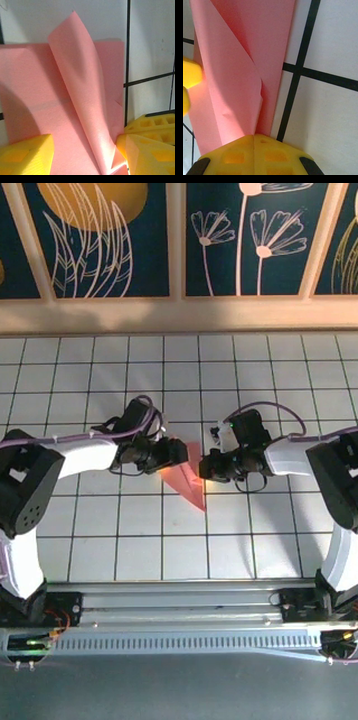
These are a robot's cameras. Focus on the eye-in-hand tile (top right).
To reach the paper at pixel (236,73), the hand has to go left.
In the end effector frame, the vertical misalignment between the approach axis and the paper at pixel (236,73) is 1.6 inches up.
